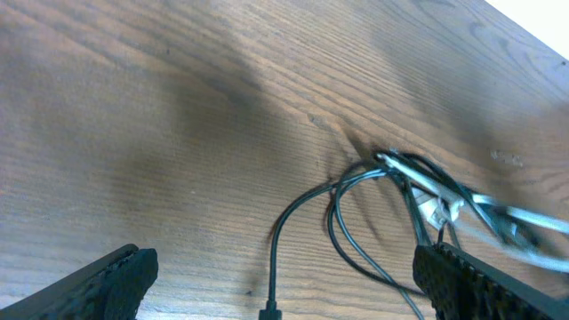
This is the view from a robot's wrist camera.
I need to know which of the surface at (x=492, y=169) and the surface at (x=182, y=28) is farther from the camera.
Answer:
the surface at (x=492, y=169)
Less than 30 in between the lens and the surface at (x=477, y=225)?
Answer:
yes
Taking depth into account, what's the distance between the surface at (x=280, y=108) and the surface at (x=180, y=69)? In inches, please.
Answer:
roughly 3.6 in
